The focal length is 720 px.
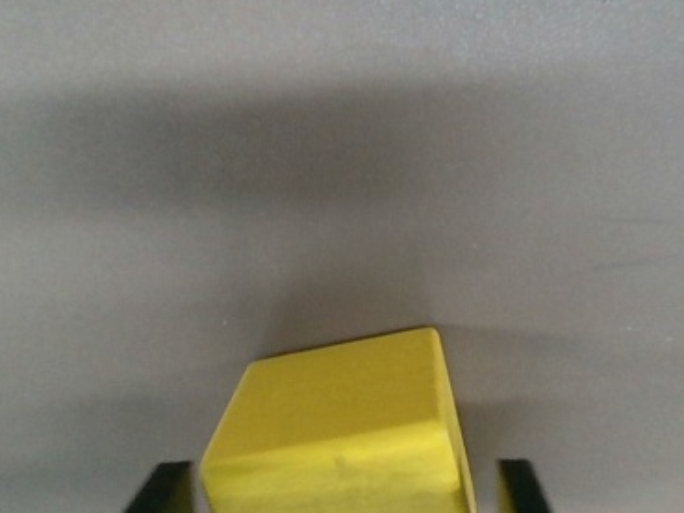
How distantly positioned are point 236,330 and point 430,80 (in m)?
0.077

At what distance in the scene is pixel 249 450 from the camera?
0.448 feet

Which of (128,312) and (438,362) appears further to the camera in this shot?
(128,312)

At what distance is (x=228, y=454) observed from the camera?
0.137m

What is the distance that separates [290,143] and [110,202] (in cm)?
4.6

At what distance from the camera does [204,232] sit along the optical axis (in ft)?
0.570

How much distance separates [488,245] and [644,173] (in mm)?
39

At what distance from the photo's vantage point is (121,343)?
18.4 centimetres

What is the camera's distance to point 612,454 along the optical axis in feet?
0.593

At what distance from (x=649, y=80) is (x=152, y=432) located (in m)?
0.149

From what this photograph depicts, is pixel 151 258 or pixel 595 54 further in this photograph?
pixel 151 258

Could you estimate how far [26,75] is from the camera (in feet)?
0.547

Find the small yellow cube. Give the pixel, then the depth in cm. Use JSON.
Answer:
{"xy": [343, 512], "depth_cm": 13.4}

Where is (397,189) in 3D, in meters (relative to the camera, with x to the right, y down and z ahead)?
(0.013, -0.016, 0.166)

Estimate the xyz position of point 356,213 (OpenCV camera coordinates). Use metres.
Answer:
(0.004, -0.010, 0.169)

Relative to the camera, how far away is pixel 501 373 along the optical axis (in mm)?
177

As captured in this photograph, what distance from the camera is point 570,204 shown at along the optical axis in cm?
16.3
